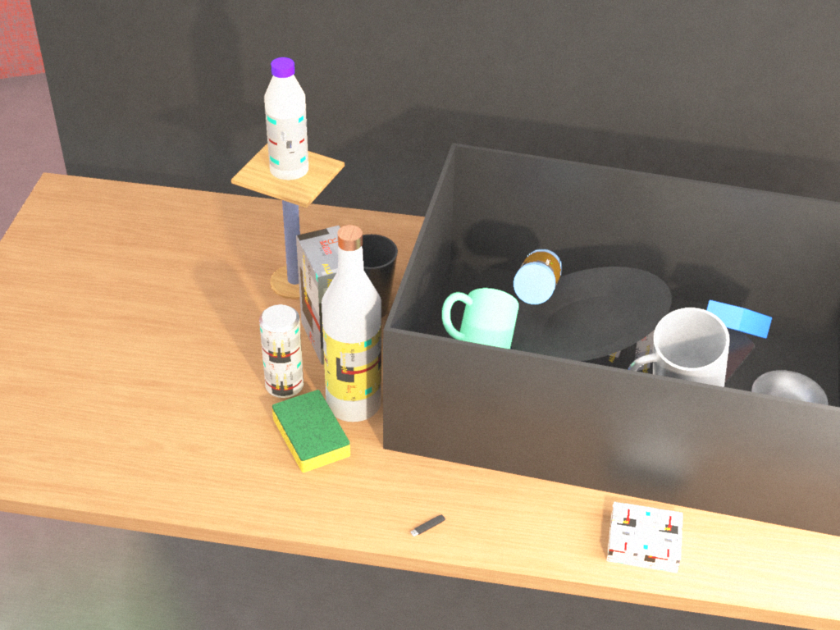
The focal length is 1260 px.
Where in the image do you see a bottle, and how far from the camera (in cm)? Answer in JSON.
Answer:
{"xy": [352, 335], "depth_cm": 160.1}

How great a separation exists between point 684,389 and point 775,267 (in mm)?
428

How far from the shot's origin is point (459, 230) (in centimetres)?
191.2

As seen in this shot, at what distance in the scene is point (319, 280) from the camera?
1680mm

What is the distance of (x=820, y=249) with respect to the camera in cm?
178.3

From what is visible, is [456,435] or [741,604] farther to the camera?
[456,435]

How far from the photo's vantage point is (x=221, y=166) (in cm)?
216.4

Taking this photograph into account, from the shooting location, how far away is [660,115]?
77.03 inches

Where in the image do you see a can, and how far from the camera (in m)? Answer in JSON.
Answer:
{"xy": [281, 351], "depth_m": 1.675}

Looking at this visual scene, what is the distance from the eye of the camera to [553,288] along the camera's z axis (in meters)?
1.658

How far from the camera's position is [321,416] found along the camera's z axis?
5.515ft

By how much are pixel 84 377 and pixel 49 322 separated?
0.131m

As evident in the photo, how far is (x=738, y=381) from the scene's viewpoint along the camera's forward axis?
5.838ft

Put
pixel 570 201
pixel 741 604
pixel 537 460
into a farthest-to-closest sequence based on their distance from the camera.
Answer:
pixel 570 201
pixel 537 460
pixel 741 604

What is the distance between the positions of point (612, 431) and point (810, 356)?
1.401ft

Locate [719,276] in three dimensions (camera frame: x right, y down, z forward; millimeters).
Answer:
(441, -57, 1856)

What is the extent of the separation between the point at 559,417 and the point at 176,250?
72.1 cm

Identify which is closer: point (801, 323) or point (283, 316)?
point (283, 316)

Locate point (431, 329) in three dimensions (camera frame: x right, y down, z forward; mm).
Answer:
(16, 21, 1844)
